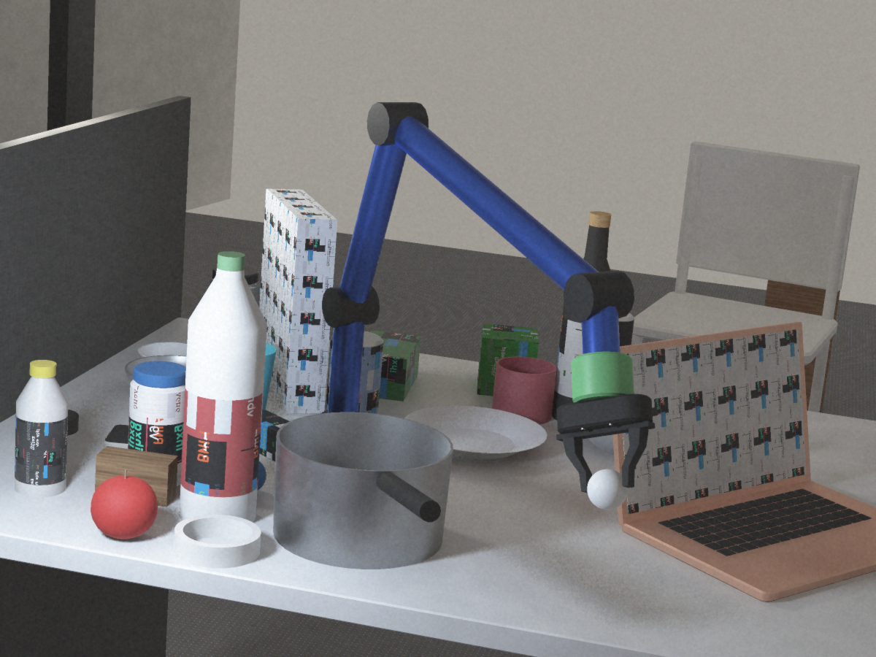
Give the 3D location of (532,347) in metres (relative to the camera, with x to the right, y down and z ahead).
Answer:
(0.139, 0.028, 2.457)

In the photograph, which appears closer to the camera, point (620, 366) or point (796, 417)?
point (620, 366)

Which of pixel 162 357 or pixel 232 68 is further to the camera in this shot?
pixel 232 68

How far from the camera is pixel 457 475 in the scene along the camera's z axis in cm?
213.5

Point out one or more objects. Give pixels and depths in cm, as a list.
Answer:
- plate (482, 431): 230.3 cm
- ball (606, 489): 173.7 cm

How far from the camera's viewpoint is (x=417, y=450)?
1.97 meters

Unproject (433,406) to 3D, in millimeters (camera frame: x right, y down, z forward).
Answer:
(-6, 113, 2403)

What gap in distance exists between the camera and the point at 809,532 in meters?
2.01

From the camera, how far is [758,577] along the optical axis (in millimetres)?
1862

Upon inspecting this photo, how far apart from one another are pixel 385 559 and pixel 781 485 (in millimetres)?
606

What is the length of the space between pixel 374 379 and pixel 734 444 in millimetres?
511

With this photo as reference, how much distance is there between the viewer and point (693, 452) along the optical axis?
206.2 centimetres

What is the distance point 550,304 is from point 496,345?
355.2cm

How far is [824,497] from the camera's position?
2.14 meters

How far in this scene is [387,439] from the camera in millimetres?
1983

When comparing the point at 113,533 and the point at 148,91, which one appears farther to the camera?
the point at 148,91

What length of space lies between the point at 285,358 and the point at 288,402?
0.06 meters

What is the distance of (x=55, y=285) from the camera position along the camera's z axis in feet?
7.49
